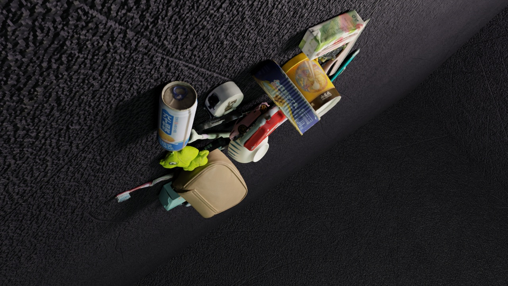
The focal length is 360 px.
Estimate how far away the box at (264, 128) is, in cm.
85.2
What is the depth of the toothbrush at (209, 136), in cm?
79.8
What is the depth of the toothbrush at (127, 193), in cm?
83.6
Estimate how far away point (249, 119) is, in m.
0.826
